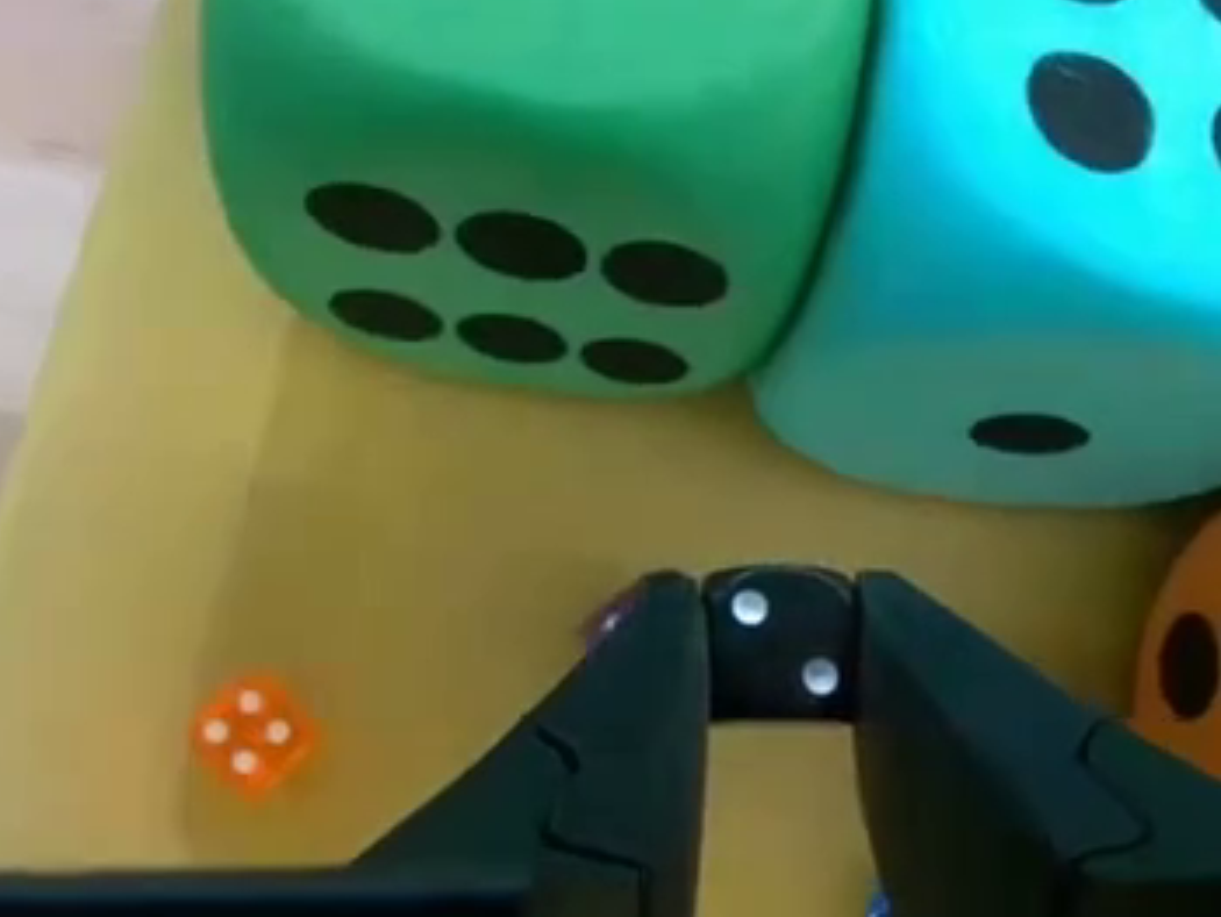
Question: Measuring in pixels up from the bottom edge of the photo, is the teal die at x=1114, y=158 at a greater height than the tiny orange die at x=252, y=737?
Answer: yes

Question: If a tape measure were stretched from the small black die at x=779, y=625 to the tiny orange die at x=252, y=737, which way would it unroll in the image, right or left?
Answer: left

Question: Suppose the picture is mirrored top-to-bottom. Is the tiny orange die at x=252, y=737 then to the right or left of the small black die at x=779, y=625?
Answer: left

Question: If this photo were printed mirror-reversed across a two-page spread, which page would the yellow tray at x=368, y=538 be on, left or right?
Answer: right

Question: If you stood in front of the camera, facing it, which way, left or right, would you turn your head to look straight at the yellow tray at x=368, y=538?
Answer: right

